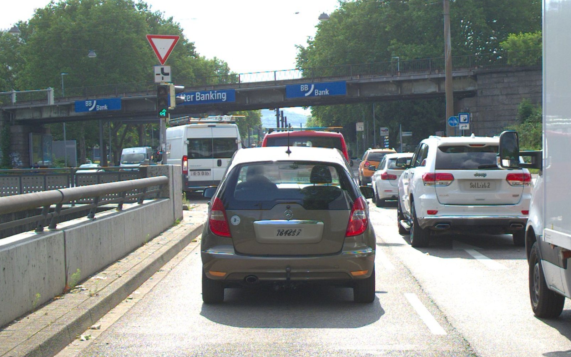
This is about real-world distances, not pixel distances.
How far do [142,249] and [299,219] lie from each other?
17.5 ft

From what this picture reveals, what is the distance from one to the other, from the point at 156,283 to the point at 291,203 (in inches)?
111

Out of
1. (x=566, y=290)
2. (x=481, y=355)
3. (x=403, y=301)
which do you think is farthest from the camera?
(x=403, y=301)

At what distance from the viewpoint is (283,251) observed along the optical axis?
12194mm

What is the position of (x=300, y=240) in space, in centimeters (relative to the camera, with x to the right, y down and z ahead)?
(15, 62, 1233)

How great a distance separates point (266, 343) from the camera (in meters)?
9.80

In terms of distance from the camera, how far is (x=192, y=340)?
991 centimetres

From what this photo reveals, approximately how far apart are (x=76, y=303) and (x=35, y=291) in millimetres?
904

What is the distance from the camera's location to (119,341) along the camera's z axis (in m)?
9.90

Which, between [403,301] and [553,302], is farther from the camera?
[403,301]

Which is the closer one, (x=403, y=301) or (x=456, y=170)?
(x=403, y=301)

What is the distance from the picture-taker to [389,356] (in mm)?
9277

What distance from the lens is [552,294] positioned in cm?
1118

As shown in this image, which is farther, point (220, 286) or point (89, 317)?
point (220, 286)

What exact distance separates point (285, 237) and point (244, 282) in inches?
27.9

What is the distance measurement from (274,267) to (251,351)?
276 centimetres

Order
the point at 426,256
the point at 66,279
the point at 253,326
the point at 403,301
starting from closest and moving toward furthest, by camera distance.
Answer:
1. the point at 253,326
2. the point at 66,279
3. the point at 403,301
4. the point at 426,256

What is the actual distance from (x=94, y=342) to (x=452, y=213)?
32.2 ft

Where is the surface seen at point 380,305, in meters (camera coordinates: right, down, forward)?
(0.96, 1.28, 12.41)

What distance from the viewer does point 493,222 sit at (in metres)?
18.8

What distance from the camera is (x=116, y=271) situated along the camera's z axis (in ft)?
46.6

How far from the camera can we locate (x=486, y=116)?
77.7 meters

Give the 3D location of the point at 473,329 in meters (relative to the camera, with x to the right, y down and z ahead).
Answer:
(1.64, 1.31, 10.66)
